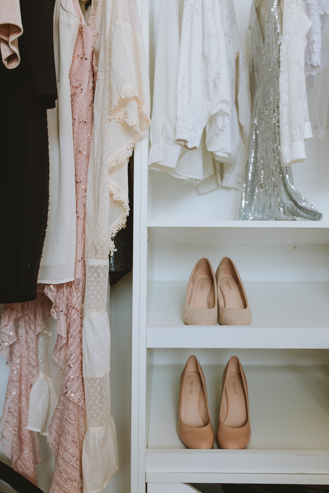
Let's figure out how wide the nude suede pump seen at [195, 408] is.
7.5 cm
